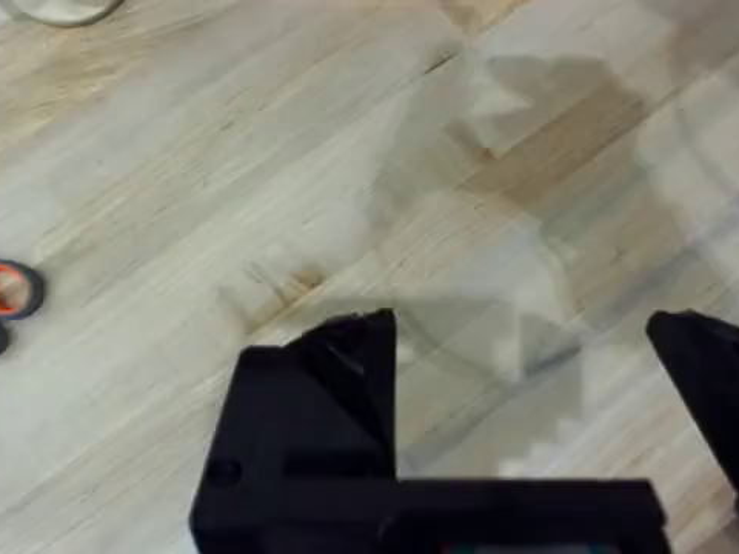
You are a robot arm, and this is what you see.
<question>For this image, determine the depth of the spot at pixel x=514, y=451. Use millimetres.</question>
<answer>Roughly 413 millimeters.</answer>
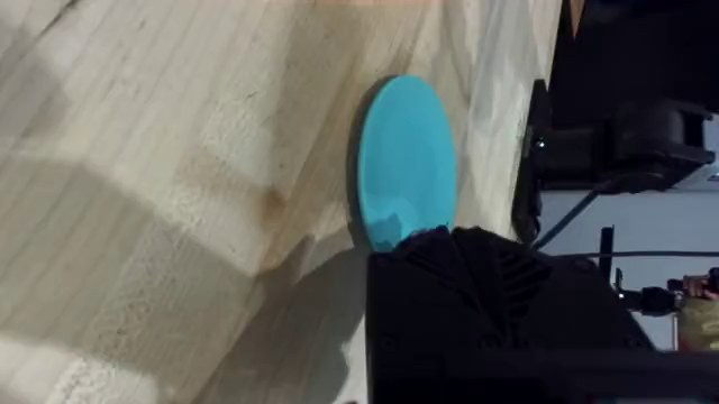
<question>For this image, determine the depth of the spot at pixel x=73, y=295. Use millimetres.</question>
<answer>Roughly 103 millimeters.</answer>
